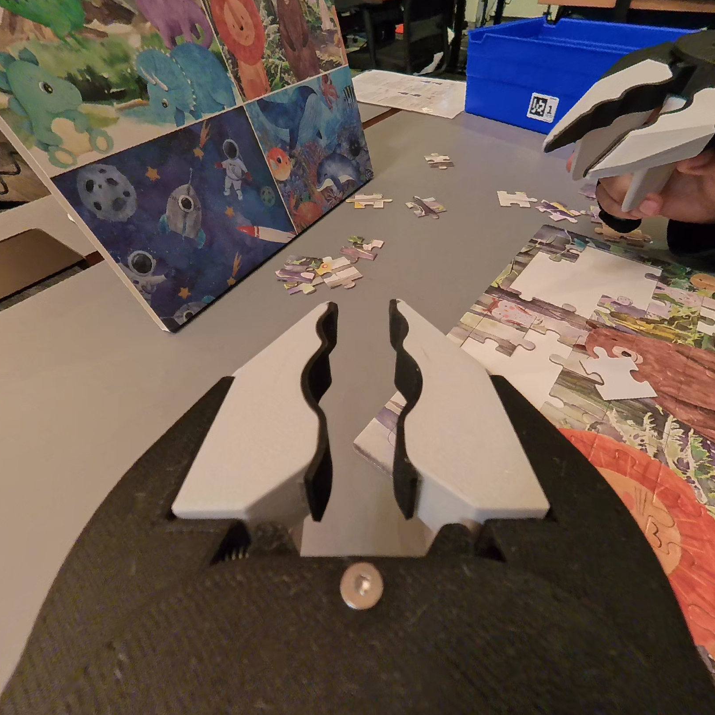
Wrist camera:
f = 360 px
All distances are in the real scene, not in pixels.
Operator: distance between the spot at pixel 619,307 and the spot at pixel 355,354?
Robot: 20.7 cm.
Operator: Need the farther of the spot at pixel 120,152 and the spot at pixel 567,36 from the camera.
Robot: The spot at pixel 567,36.
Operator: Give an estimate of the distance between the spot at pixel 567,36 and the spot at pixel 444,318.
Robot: 65.3 cm.
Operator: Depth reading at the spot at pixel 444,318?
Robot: 26.5 cm.
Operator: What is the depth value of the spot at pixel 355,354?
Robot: 24.6 cm.
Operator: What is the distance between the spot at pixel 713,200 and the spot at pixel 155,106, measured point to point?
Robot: 38.7 cm.
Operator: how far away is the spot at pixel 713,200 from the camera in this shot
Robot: 24.2 cm.
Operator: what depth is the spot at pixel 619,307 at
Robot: 26.5 cm.
